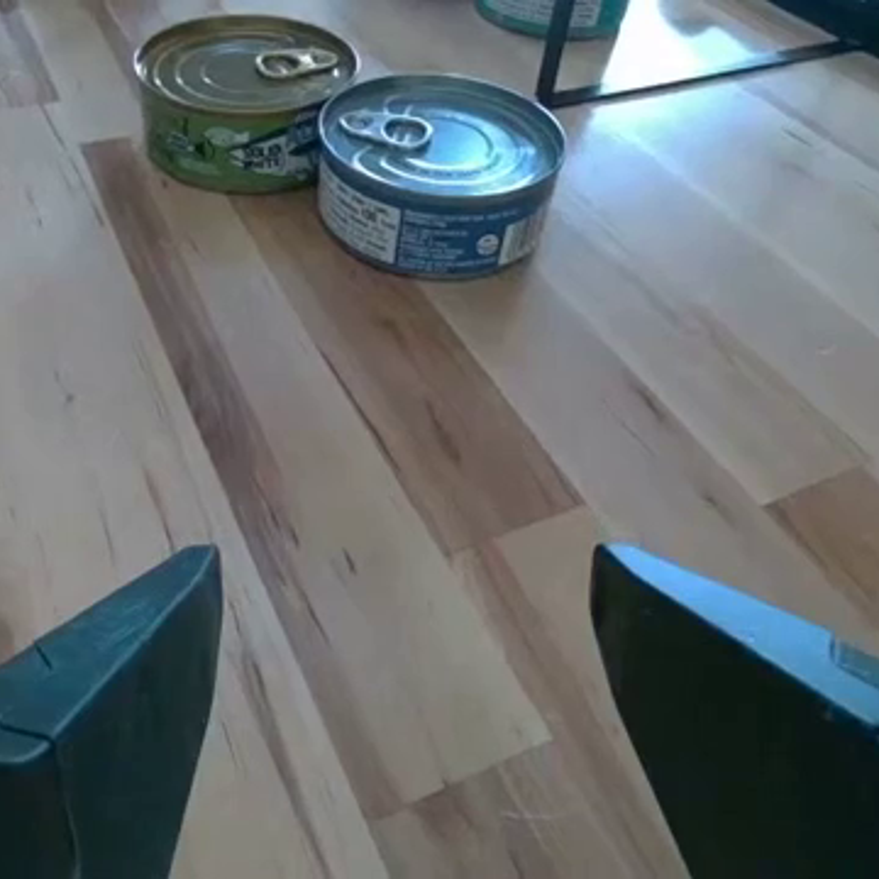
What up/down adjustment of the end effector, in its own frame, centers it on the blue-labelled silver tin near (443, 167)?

48 millimeters up

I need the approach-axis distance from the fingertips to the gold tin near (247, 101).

215 millimeters

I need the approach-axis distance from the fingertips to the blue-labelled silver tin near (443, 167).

184 millimeters

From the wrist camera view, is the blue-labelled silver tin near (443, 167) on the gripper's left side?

No

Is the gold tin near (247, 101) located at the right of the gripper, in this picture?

No

